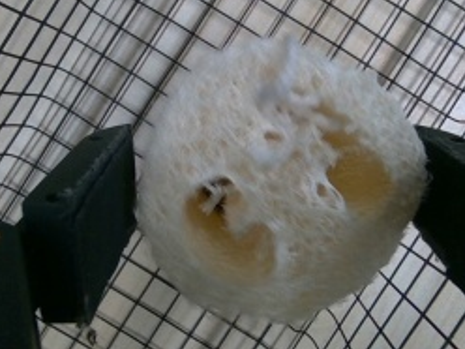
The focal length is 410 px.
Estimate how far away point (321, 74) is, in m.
0.068
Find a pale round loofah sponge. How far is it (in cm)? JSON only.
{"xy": [282, 181], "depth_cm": 7.1}
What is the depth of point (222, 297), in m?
0.076
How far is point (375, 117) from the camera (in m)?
0.070
